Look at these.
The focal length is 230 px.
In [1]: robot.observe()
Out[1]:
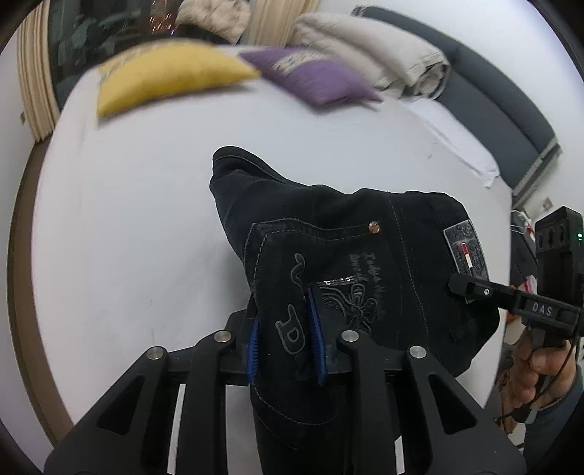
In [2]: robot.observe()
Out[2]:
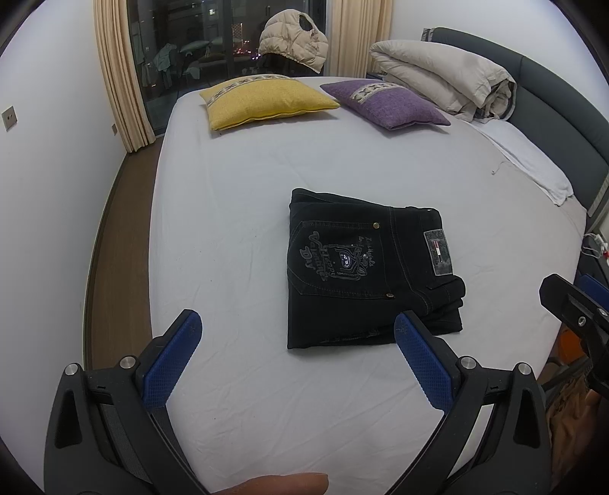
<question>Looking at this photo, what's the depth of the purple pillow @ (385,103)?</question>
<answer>69.1 centimeters</answer>
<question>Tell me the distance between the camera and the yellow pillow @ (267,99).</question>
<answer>66.5 centimeters</answer>
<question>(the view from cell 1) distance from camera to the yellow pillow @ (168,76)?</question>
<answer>38.1 centimeters</answer>
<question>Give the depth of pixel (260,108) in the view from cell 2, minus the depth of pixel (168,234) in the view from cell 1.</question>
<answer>41.4 centimeters</answer>
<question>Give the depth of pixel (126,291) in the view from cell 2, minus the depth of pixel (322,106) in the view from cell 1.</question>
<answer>43.5 centimeters</answer>
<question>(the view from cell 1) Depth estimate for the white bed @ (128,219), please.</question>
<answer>24.3 centimeters</answer>
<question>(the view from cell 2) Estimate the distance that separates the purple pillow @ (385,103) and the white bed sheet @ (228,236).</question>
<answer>72.4 centimeters</answer>
